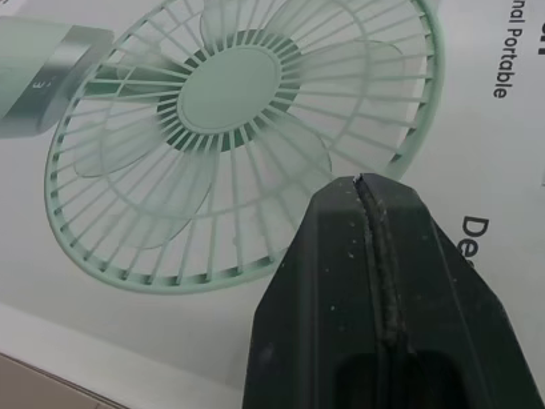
what is distance of point [312, 167] to the camera
[A] 11.2 cm [B] 26.4 cm [C] 7.3 cm [D] 17.2 cm
A

Give me the range from the camera to point [445, 201].
[A] 9.6 cm [B] 17.2 cm
A

Give the 3D distance separating point [401, 124] and point [312, 167].
[A] 2.1 cm [B] 5.8 cm [C] 3.5 cm
A

In this image, which is closer: point [401, 124] or point [28, 189]?
[A] point [401, 124] [B] point [28, 189]
A

Tell me the distance between point [232, 335] and point [445, 201].
[A] 4.7 cm [B] 19.2 cm [C] 39.0 cm [D] 9.5 cm
A

From the camera, how far is point [232, 335]?
[A] 10.1 cm [B] 23.0 cm [C] 15.2 cm
A

Point [295, 249] and point [109, 280]: how much farther off is the second one?
[A] 6.3 cm [B] 10.4 cm [C] 3.9 cm [D] 17.1 cm
C

